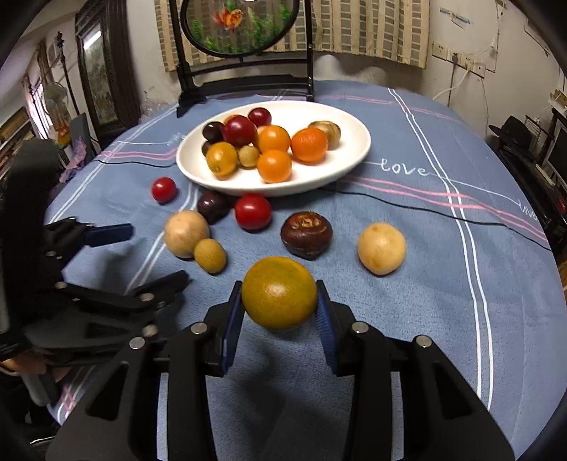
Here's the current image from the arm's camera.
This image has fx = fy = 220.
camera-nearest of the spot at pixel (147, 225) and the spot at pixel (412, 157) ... the spot at pixel (147, 225)
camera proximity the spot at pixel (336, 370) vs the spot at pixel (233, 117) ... the spot at pixel (336, 370)
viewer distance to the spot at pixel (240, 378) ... 4.5 inches
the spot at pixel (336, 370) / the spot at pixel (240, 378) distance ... 3.3 inches
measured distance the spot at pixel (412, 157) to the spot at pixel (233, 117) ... 9.7 inches
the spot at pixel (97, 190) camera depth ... 11.1 inches
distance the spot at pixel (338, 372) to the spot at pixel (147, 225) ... 9.3 inches
